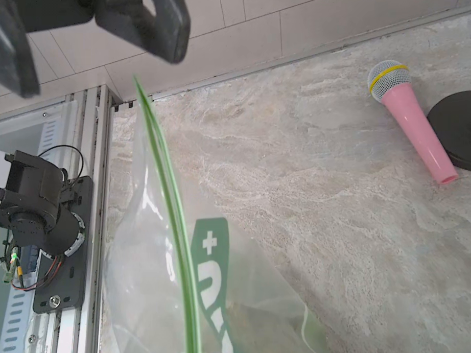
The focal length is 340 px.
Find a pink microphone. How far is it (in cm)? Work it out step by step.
Pixel: (391, 90)
Edges: (380, 62), (436, 180)
Span in the image = √((436 − 380)² + (180 − 62)²) = 131 px
Physical span ≈ 16.6 cm
Depth = focal length × physical span ÷ span in the image = 340 × 16.6 ÷ 131 = 43.1 cm
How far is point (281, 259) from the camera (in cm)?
42.6
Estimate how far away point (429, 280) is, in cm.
37.2
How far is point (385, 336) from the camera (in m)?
0.357
